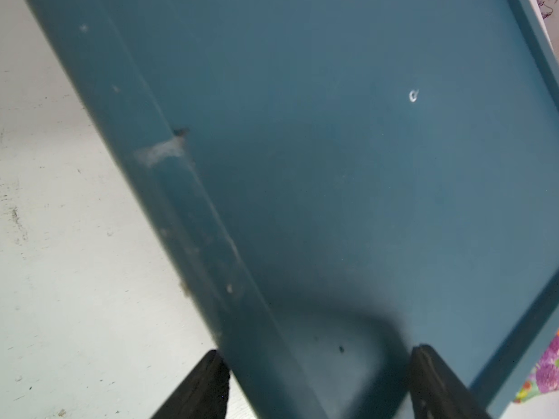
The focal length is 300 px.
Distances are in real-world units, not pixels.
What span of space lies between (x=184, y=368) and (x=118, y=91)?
252 mm

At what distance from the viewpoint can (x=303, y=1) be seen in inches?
4.03

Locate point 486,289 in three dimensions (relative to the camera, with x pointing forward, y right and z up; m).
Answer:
(0.114, 0.084, -0.031)

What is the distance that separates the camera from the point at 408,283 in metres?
0.105

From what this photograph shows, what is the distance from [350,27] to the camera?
4.24 inches

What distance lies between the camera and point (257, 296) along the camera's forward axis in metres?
0.082

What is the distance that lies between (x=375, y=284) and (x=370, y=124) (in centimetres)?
5.3

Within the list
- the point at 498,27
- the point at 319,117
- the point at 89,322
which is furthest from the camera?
the point at 89,322

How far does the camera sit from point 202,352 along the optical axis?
280mm

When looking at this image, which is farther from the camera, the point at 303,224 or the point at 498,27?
the point at 498,27

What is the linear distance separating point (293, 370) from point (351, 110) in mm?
79

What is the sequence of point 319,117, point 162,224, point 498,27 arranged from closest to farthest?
point 162,224
point 319,117
point 498,27

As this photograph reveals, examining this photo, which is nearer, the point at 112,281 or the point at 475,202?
the point at 475,202

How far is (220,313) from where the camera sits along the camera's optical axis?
0.256ft

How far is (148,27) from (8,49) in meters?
0.265

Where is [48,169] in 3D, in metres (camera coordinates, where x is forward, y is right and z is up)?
(0.265, -0.177, 0.030)

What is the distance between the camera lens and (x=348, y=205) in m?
0.101

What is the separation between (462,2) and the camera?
13.1cm

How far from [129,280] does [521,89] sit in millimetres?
299

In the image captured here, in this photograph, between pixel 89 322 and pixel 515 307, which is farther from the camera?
pixel 89 322

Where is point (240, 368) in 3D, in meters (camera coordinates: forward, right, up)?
(0.079, -0.009, -0.036)

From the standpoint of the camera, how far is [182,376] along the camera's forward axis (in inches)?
10.77

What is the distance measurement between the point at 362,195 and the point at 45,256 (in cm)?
25.8
